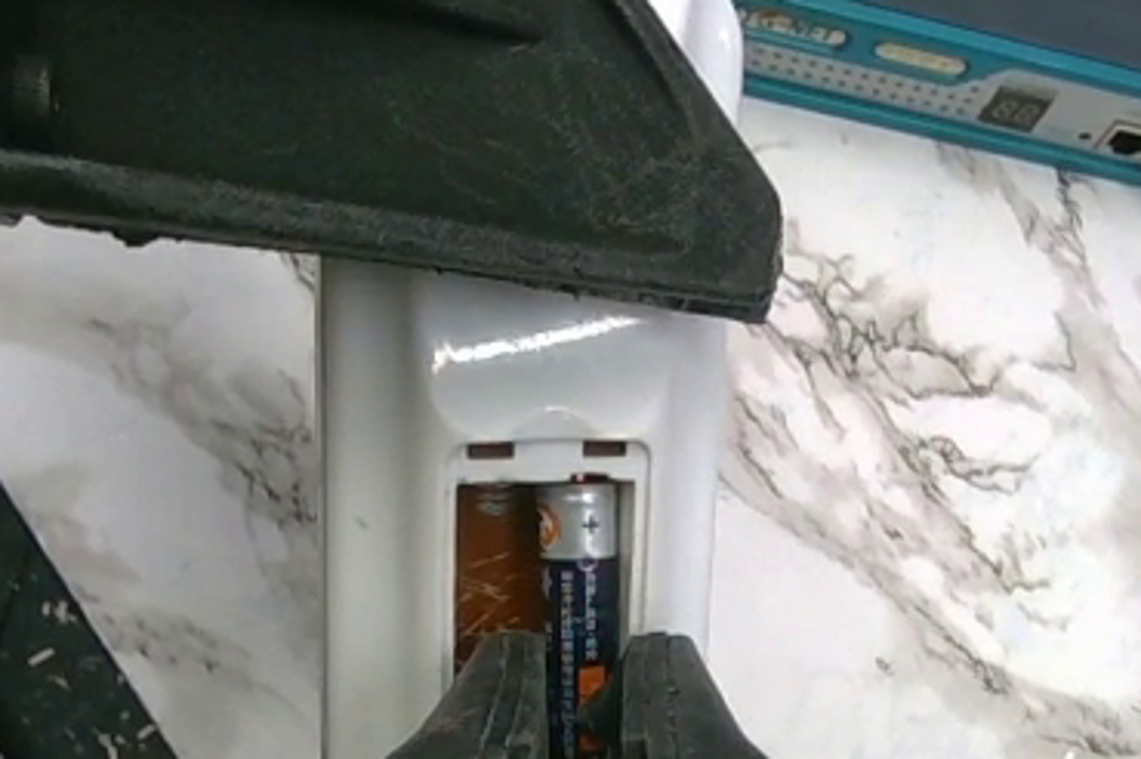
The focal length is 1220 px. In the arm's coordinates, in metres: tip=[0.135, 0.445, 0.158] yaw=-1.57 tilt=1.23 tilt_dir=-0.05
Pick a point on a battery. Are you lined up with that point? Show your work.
Battery: at (578, 513)
Spot straight below the gripper: (594, 666)
Gap right in the image ≈ -0.003 m
Gap up in the image ≈ 0.015 m
Image right, in the arm's axes = (cos(yaw), sin(yaw)) = (cos(-1.57), sin(-1.57)) = (0.001, -1.000)
Image up, in the arm's axes = (-sin(yaw), cos(yaw)) = (1.000, 0.001)
Move = gap right · image right + gap up · image up = -0.003 · (0.001, -1.000) + 0.015 · (1.000, 0.001) = (0.015, 0.003) m
New position = tip + move = (0.135, 0.445) + (0.015, 0.003) = (0.150, 0.448) m
Length of the move = √(0.015² + 0.003²) = 0.015 m
Lined up (within 0.02 m)? 0.015 < 0.02, so yes
